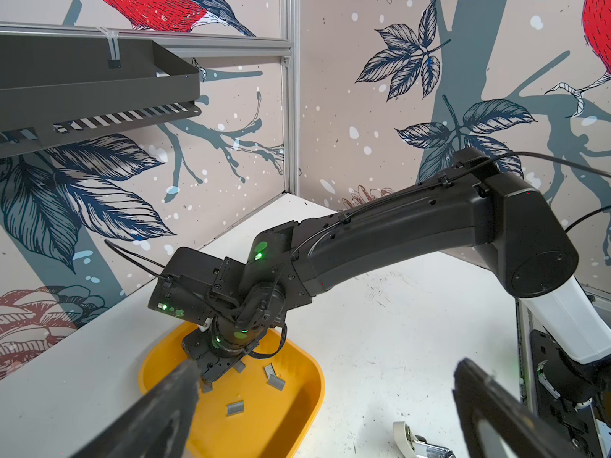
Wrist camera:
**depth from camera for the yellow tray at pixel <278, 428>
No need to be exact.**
0.37m

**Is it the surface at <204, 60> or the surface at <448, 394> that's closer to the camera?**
the surface at <448, 394>

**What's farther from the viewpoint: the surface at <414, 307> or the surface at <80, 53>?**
the surface at <414, 307>

